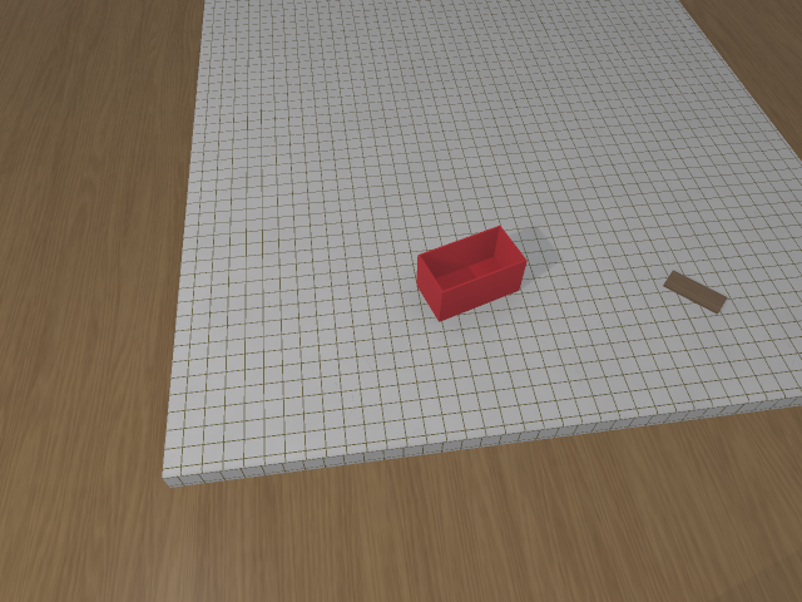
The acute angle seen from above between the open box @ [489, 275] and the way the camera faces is 64 deg.
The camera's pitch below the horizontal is 54 deg.
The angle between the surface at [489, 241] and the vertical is 0 deg.
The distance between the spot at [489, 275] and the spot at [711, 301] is 257 mm.
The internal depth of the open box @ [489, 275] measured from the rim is 51 mm.
